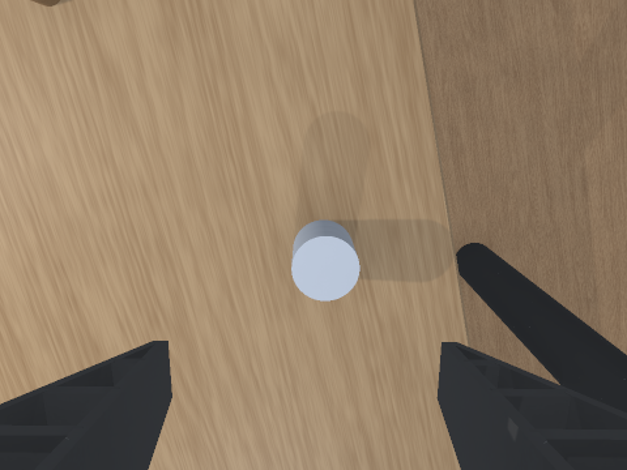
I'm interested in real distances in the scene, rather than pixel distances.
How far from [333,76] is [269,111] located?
0.045 m

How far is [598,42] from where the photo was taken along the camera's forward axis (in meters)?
1.097

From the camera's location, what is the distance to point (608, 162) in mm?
1160

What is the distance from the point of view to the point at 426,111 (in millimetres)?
319

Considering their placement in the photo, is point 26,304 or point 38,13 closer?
point 38,13

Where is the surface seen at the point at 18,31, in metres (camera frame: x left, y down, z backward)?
(0.179, -0.124, -0.303)

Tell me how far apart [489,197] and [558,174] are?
0.159 meters

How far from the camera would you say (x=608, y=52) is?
1.102 m

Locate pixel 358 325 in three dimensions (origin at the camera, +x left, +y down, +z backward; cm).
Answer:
(-3.1, 6.3, -35.4)

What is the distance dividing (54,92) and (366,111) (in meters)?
0.196

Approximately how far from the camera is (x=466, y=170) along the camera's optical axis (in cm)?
115.9

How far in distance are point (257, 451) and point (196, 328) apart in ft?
0.351

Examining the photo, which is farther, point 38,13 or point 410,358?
point 410,358

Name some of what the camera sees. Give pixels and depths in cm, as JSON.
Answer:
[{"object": "cylinder", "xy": [324, 261], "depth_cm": 29.7}]

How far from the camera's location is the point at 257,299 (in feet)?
1.141

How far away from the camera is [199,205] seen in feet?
1.086

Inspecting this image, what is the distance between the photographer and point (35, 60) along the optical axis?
1.007ft
